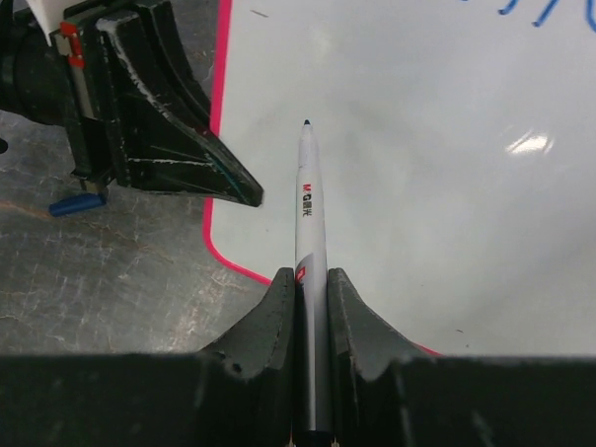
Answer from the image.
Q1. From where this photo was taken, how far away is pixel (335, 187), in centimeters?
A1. It's 24.6 cm away.

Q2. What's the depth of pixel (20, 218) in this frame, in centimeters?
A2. The depth is 35.8 cm.

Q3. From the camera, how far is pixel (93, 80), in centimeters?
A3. The depth is 21.6 cm.

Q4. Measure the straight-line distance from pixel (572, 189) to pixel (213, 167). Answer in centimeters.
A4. That's roughly 19.1 cm.

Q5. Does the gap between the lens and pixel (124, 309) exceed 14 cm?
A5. Yes

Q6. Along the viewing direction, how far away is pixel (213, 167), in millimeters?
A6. 257 mm or so.

